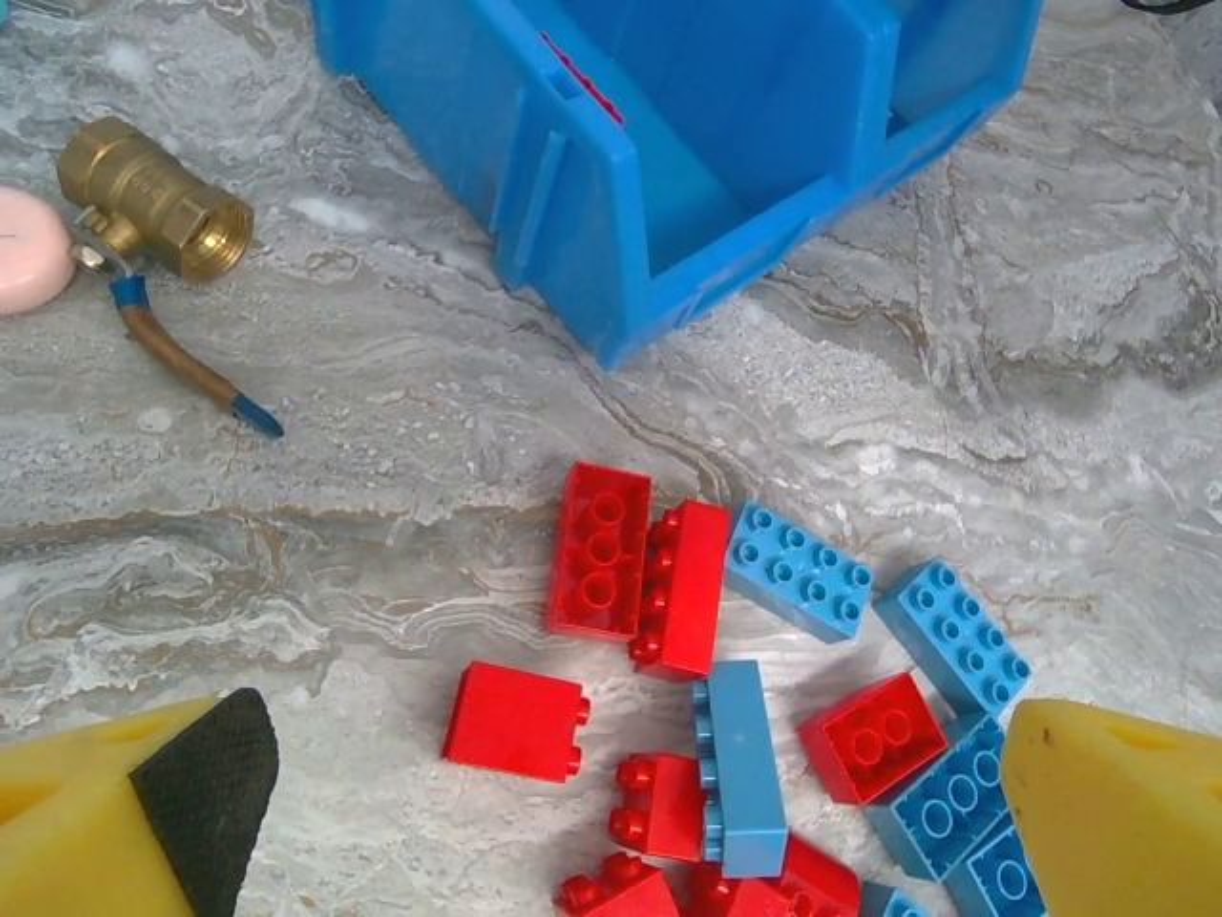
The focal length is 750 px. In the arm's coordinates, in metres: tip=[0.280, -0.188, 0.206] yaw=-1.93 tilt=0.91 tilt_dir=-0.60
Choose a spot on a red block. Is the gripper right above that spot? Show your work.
Red block: at (867, 744)
Where the gripper would land: (468, 780)
Error right in the image: about 0.149 m
Error up in the image: about 0.014 m
Image right, in the arm's axes = (cos(yaw), sin(yaw)) = (cos(-1.93), sin(-1.93)) = (-0.352, -0.936)
Image up, in the arm's axes = (-sin(yaw), cos(yaw)) = (0.936, -0.352)
Move = error right * image right + error up * image up = 0.149 * (-0.352, -0.936) + 0.014 * (0.936, -0.352) = (-0.039, -0.144) m
Goal = tip + move = (0.280, -0.188) + (-0.039, -0.144) = (0.241, -0.332) m
Length of the move = sqrt((-0.039)^2 + (-0.144)^2) = 0.149 m
Lined up (within 0.02 m)? 0.149 >= 0.02, so no
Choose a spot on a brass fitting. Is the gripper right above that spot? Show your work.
Brass fitting: at (142, 201)
Where the gripper would land: (468, 780)
Error right in the image: about -0.138 m
Error up in the image: about 0.188 m
Image right, in the arm's axes = (cos(yaw), sin(yaw)) = (cos(-1.93), sin(-1.93)) = (-0.352, -0.936)
Image up, in the arm's axes = (-sin(yaw), cos(yaw)) = (0.936, -0.352)
Move = error right * image right + error up * image up = -0.138 * (-0.352, -0.936) + 0.188 * (0.936, -0.352) = (0.225, 0.063) m
Goal = tip + move = (0.280, -0.188) + (0.225, 0.063) = (0.505, -0.125) m
Length of the move = sqrt(0.225^2 + 0.063^2) = 0.234 m
Lined up (within 0.02 m)? 0.234 >= 0.02, so no
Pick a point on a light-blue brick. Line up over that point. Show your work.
Light-blue brick: at (778, 564)
Where the gripper would land: (468, 780)
Error right in the image: about 0.112 m
Error up in the image: about 0.080 m
Image right, in the arm's axes = (cos(yaw), sin(yaw)) = (cos(-1.93), sin(-1.93)) = (-0.352, -0.936)
Image up, in the arm's axes = (-sin(yaw), cos(yaw)) = (0.936, -0.352)
Move = error right * image right + error up * image up = 0.112 * (-0.352, -0.936) + 0.080 * (0.936, -0.352) = (0.035, -0.133) m
Goal = tip + move = (0.280, -0.188) + (0.035, -0.133) = (0.315, -0.321) m
Length of the move = sqrt(0.035^2 + (-0.133)^2) = 0.138 m
Lined up to begin with (within 0.02 m)? 0.138 >= 0.02, so no
